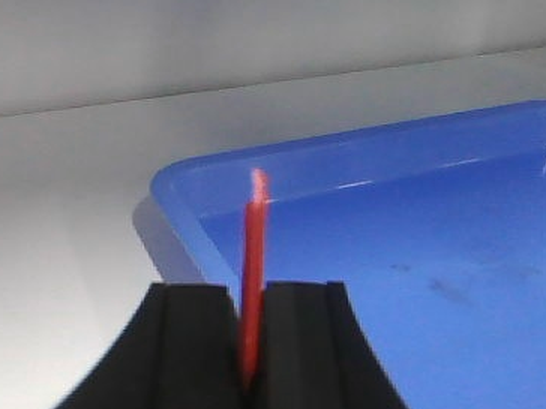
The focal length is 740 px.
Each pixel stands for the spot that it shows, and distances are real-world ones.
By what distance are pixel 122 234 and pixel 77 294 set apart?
0.056 metres

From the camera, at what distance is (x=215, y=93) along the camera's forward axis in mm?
624

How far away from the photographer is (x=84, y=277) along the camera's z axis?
0.389m

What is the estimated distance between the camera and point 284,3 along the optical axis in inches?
24.71

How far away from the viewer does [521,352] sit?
0.343m

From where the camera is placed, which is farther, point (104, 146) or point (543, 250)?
point (104, 146)

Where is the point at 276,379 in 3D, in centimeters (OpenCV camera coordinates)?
(0.0, 2.1, 9.2)

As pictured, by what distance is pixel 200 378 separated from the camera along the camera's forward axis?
0.093m

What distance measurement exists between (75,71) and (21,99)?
47mm

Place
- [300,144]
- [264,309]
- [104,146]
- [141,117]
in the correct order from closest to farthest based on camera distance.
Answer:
[264,309] < [300,144] < [104,146] < [141,117]

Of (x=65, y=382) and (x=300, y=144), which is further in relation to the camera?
(x=300, y=144)

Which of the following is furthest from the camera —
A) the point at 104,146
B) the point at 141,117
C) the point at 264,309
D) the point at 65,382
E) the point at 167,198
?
the point at 141,117

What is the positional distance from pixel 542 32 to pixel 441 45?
0.399 feet

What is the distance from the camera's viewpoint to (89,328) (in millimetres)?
355

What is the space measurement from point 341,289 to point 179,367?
3.0cm

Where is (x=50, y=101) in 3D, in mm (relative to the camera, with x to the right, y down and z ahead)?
(-177, -82, 582)

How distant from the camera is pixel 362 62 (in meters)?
0.689

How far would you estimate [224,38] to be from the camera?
24.38 inches

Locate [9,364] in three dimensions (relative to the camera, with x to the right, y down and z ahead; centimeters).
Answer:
(-11.7, 7.1, 33.3)

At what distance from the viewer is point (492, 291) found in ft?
1.257

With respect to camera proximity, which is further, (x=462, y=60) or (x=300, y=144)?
(x=462, y=60)

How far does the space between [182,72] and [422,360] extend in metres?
0.364

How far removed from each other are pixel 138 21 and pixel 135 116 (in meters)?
0.076
